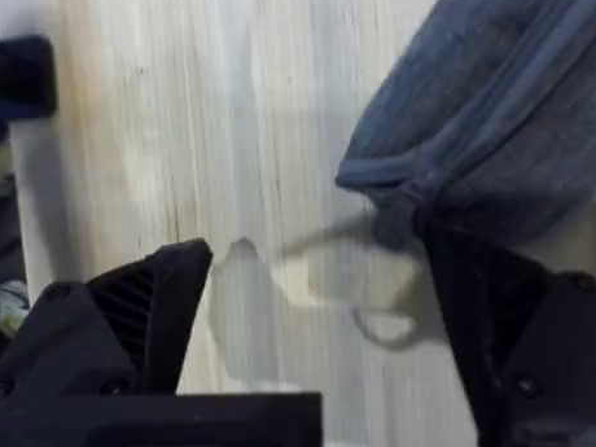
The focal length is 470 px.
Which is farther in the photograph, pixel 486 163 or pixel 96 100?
pixel 96 100

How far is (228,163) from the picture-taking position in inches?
9.65

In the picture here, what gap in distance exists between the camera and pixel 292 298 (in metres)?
0.24

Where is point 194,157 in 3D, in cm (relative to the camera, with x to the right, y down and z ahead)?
(-5.4, -3.5, 25.2)

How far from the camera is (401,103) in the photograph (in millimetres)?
179

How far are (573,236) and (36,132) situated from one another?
29.4 cm

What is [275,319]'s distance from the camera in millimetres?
247

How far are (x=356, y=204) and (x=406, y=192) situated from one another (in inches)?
1.77

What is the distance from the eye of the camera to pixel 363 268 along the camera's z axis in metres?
0.23

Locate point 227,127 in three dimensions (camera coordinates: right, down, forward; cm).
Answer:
(-3.6, -4.9, 24.3)

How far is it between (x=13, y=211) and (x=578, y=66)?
1.42 m

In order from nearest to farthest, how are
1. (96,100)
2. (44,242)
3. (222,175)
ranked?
1. (222,175)
2. (96,100)
3. (44,242)

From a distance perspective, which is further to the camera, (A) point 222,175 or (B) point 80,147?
(B) point 80,147

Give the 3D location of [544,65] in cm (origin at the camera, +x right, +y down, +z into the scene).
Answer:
(8.3, -5.3, 15.5)

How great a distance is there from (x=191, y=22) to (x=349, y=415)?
8.49 inches

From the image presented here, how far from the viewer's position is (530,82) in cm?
15.8

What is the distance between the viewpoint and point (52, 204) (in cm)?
29.2

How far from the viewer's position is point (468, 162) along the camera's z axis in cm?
17.2

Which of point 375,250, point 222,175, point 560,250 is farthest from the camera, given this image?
point 222,175

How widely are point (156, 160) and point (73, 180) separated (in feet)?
0.20

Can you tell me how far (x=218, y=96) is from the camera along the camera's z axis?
0.24m

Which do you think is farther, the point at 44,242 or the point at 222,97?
the point at 44,242

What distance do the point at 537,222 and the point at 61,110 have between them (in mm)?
260
